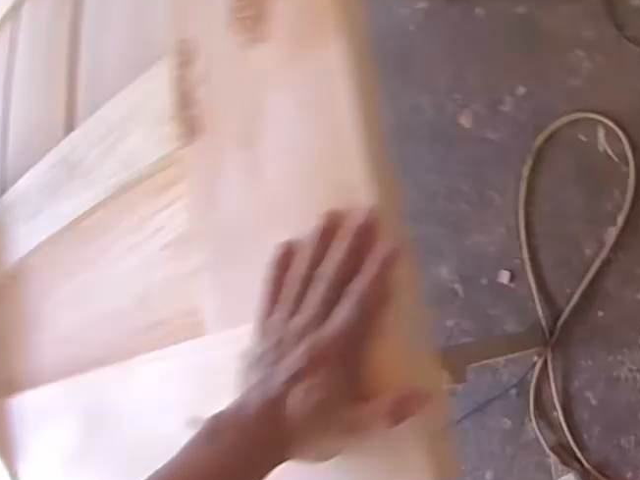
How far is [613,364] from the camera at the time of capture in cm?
106.5

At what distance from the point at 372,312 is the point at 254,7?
0.28 m

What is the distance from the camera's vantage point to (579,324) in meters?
1.11

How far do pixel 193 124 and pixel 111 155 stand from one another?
12.9cm

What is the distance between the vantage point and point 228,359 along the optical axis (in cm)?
47.1

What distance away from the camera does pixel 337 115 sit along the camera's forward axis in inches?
16.56

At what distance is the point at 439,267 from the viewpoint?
4.375 ft

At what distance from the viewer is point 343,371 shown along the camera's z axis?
0.38 meters

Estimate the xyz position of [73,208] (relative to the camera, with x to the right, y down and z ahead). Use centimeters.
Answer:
(-27.5, -3.7, 62.8)

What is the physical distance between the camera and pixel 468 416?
122.1 centimetres

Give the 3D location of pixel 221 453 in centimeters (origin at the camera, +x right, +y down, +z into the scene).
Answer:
(-6.4, 12.8, 35.1)

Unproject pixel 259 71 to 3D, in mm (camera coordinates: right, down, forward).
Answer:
(-53, -134, 473)

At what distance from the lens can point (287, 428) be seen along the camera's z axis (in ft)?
1.22

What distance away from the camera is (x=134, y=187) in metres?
0.56
